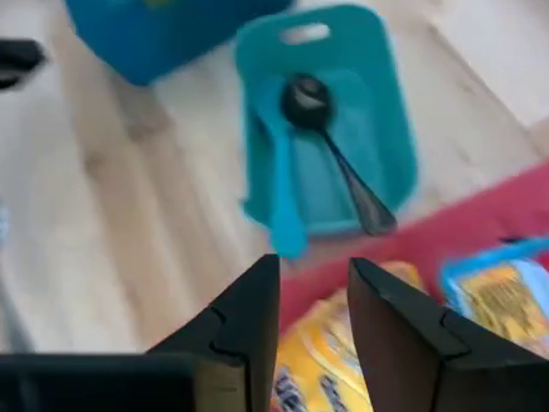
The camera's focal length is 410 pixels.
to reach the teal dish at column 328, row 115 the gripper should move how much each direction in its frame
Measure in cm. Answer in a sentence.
That's 2.6 centimetres right, 1.1 centimetres up and 20.5 centimetres forward.
